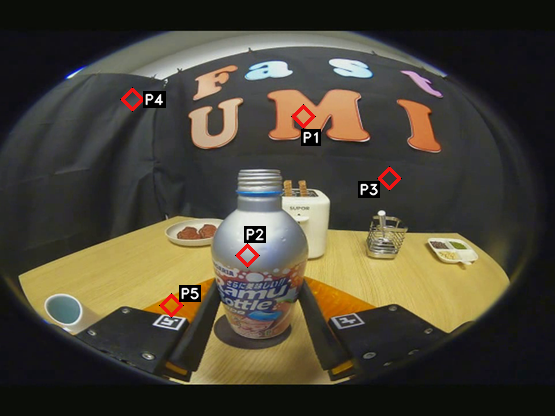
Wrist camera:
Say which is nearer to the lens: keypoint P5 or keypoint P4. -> Keypoint P5
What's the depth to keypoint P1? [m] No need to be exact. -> Around 0.56m
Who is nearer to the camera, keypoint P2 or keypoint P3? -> Keypoint P2
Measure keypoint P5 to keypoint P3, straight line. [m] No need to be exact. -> Around 0.67m
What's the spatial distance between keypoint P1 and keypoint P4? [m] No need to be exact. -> Around 0.76m
